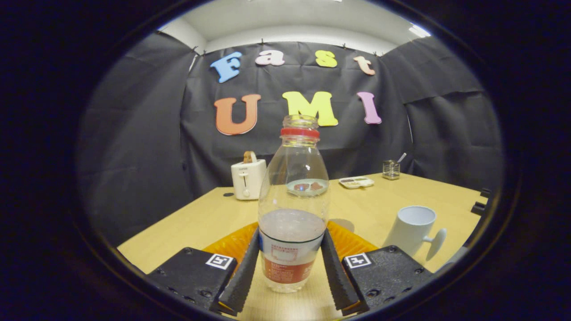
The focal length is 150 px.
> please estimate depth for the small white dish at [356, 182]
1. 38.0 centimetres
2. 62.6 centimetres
2.
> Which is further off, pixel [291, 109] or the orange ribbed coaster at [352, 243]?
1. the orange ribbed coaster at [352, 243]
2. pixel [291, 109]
2.
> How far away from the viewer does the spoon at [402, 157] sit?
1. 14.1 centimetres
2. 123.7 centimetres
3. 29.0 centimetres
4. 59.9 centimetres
4.
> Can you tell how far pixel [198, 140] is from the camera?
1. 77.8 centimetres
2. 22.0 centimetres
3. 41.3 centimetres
1.
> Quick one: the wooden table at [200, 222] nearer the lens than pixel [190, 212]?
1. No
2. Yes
2.
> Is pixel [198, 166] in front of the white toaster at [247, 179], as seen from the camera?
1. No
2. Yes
1.
